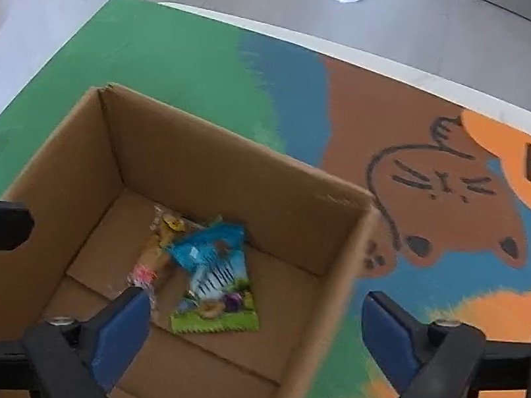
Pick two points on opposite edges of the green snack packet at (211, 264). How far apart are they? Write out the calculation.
Actual size ≈ 6.2 cm
Edge pixels: (210, 225), (214, 332)
Size in the image = √((214 − 210)² + (332 − 225)²) = 107 px
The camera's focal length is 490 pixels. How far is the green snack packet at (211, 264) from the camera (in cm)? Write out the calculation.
Distance = focal length × actual size / size in the image = 490 × 6.2 / 107 = 28.4 cm
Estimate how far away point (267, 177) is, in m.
0.246
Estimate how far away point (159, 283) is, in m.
0.279
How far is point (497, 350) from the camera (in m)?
0.082
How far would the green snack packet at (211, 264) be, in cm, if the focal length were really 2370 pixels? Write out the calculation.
Distance = focal length × actual size / size in the image = 2370 × 6.2 / 107 = 137.3 cm
